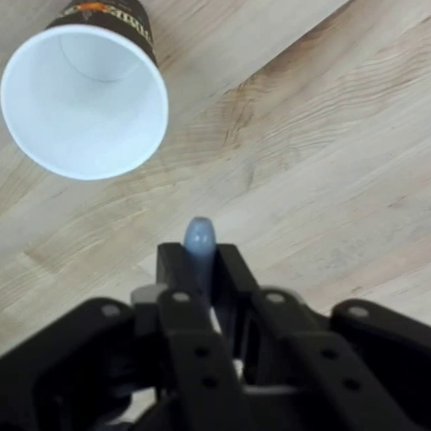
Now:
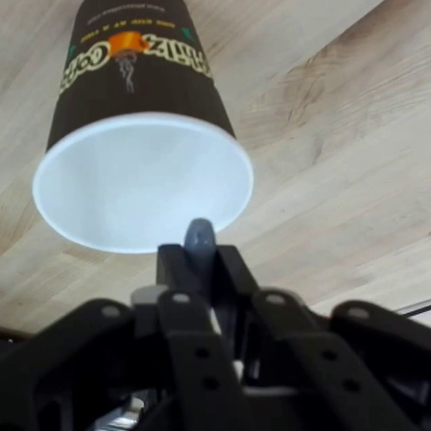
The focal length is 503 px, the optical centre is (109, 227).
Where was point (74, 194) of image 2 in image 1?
[33, 112]
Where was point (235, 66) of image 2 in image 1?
[183, 80]
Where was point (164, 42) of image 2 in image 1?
[119, 11]
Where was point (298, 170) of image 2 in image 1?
[234, 194]
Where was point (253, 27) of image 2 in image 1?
[198, 46]
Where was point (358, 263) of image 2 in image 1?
hidden
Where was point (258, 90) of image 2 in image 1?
[201, 105]
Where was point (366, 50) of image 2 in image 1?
[284, 83]
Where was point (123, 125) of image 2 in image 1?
[73, 31]
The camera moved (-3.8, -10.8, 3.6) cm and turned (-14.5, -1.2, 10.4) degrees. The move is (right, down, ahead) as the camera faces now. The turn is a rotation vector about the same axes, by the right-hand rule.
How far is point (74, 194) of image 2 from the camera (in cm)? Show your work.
Same point in image 1: (33, 112)
Lens distortion: small
With the camera's turn undone = (33, 112) rotated by (14.5, 1.2, -10.4) degrees = (4, -15)
Shift in y = -15 - 194 = -209 px
Pixels from centre = -15 - 227 = -242 px
Depth = (focal length · move down - pixels from centre · move ahead) / shift = (503 · (-10.8) - (-242) · 3.6) / (-209) = (-5432.4 - (-871.2)) / (-209) = -4561.2 / (-209) = 21.8 cm
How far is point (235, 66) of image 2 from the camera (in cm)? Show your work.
Same point in image 1: (183, 80)
Lens distortion: small
With the camera's turn undone = (183, 80) rotated by (14.5, 1.2, -10.4) degrees = (160, -87)
Shift in y = -87 - 66 = -153 px
Pixels from centre = -87 - 227 = -314 px
Depth = (focal length · move down - pixels from centre · move ahead) / shift = (503 · (-10.8) - (-314) · 3.6) / (-153) = (-5432.4 - (-1130.4)) / (-153) = -4302 / (-153) = 28.1 cm
